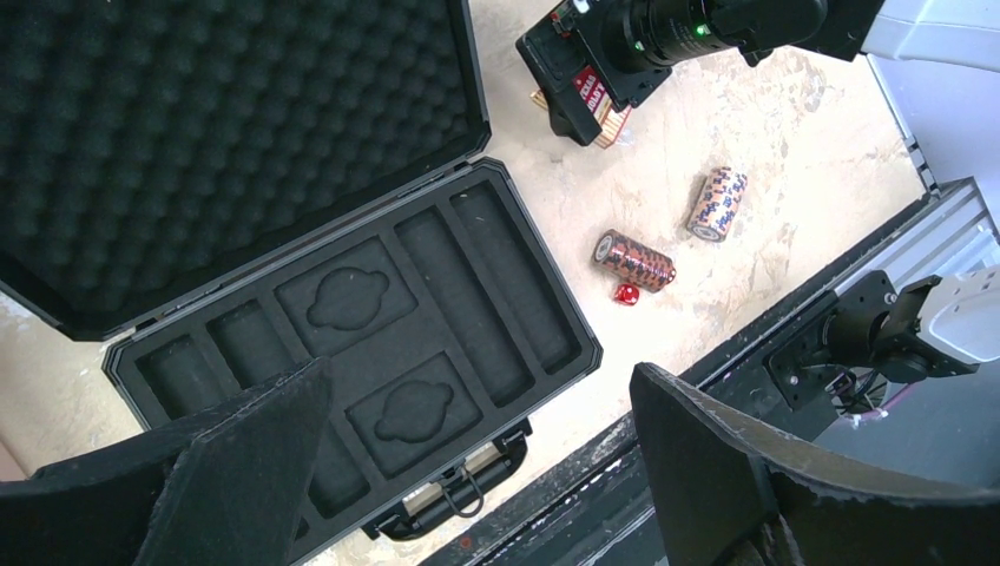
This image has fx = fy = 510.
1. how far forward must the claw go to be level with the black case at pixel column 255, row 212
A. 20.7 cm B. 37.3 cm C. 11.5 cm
A
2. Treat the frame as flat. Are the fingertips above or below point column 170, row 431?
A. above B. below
A
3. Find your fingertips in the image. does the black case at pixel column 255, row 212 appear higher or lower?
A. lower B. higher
B
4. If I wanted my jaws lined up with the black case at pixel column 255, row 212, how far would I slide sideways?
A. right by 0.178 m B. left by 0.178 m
B
